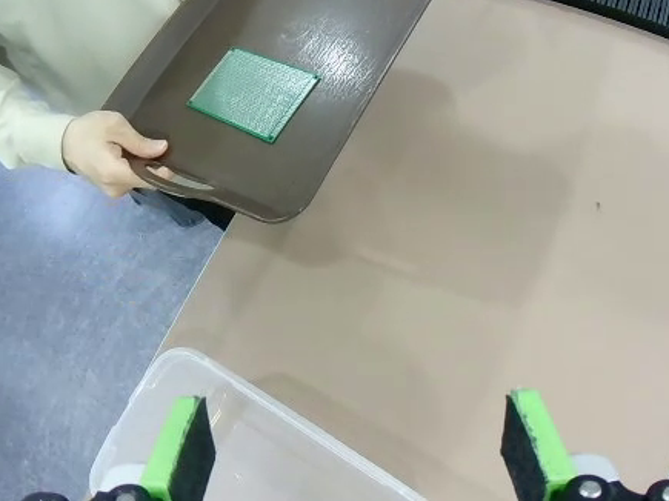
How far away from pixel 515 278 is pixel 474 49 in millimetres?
327

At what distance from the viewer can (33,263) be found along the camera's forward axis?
1852 millimetres

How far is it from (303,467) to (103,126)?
0.405m

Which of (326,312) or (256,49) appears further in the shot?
(326,312)

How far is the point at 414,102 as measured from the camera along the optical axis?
0.697 metres

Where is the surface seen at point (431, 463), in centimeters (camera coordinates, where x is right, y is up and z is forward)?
(9.8, -22.1, 54.0)

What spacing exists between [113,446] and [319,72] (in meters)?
0.435

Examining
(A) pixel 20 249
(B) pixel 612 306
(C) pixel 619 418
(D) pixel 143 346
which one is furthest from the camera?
(A) pixel 20 249

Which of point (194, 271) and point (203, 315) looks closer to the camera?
point (203, 315)

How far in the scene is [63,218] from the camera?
188.3 centimetres

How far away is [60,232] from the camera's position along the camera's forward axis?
1867 millimetres

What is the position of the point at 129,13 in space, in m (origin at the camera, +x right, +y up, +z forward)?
(-0.238, 0.271, 0.571)

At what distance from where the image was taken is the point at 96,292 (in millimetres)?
1734

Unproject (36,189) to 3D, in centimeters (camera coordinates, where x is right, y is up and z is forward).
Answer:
(-118.2, 23.2, 197.5)

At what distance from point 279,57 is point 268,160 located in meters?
0.122

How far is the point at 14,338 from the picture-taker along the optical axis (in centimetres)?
175.7

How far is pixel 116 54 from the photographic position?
23.47 inches

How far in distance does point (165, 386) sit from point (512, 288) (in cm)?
38.7

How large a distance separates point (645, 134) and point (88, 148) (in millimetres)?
634

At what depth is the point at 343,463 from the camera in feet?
1.837

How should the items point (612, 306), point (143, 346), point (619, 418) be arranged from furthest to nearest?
1. point (143, 346)
2. point (612, 306)
3. point (619, 418)

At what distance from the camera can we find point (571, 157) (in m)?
0.620

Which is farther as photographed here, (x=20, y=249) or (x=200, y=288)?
(x=20, y=249)
